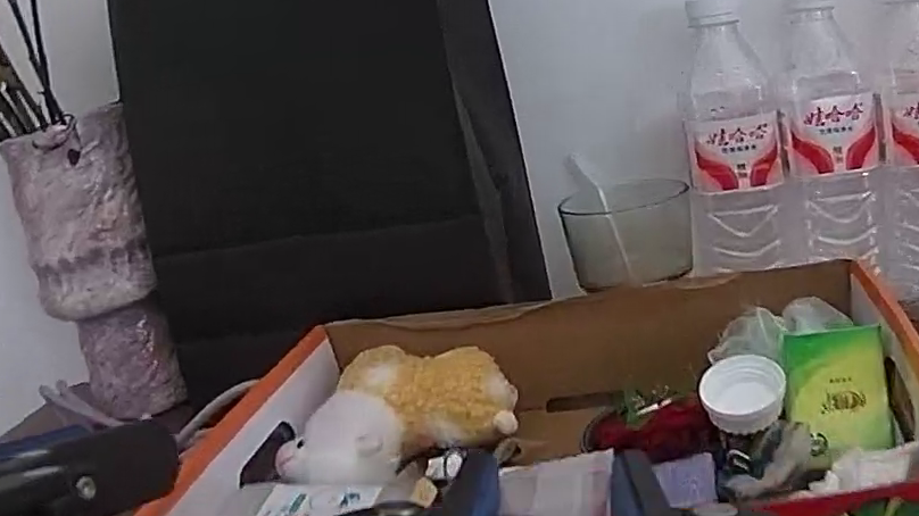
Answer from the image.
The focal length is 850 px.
1. Numbering the items starting from the image's right edge, which gets number 1, the green packet at pixel <833, 368> or the plush toy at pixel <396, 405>? Format: JSON
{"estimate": "the green packet"}
2. Which side of the plush toy, right or left from the camera's view, can a gripper come in from sideways with no risk of bumping the green packet at pixel <833, 368>? Format: JSON
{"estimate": "left"}
